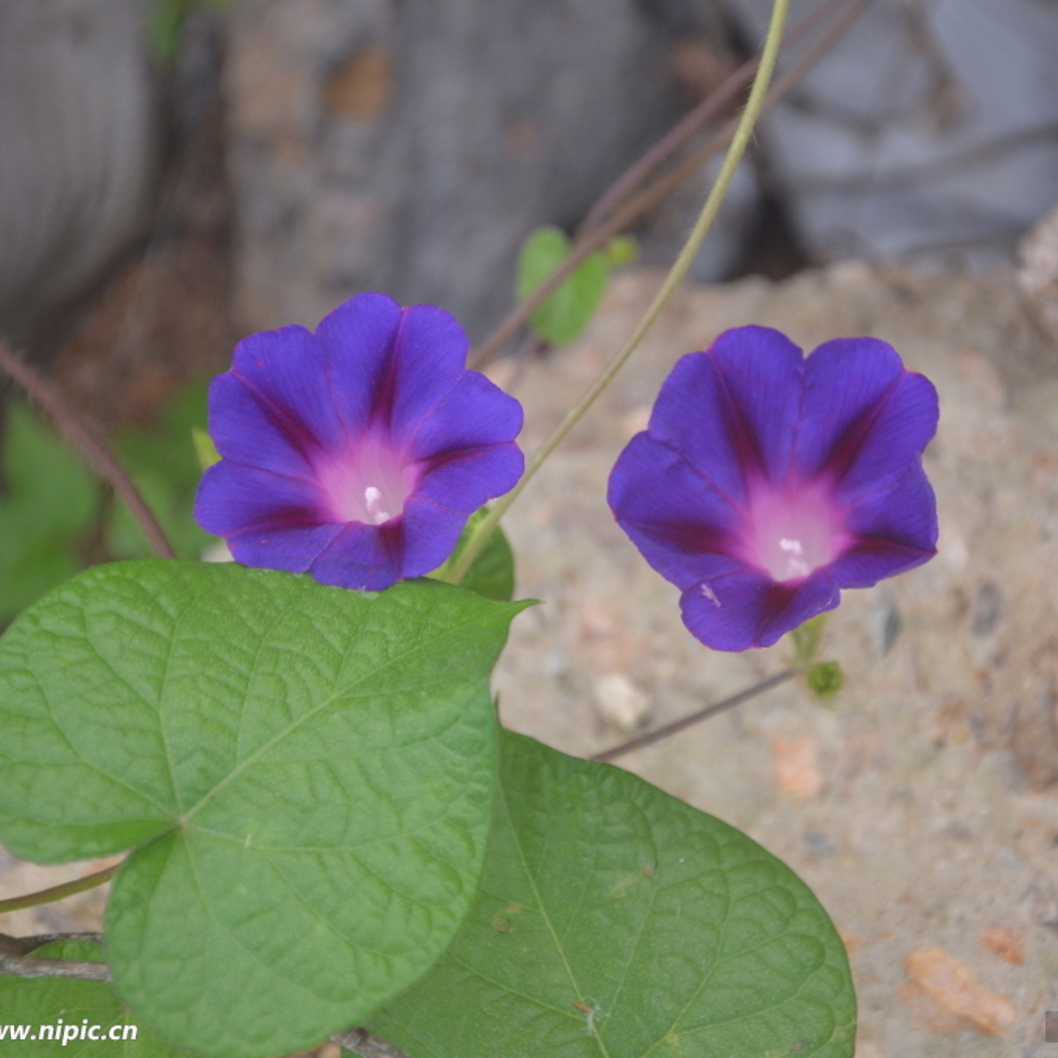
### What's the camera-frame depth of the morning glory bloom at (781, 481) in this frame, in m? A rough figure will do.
~0.26m

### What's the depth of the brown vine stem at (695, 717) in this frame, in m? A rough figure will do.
~0.28m

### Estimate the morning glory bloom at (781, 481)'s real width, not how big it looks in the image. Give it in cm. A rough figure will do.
~5cm

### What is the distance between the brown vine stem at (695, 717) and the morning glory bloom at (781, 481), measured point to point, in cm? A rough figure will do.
~4cm

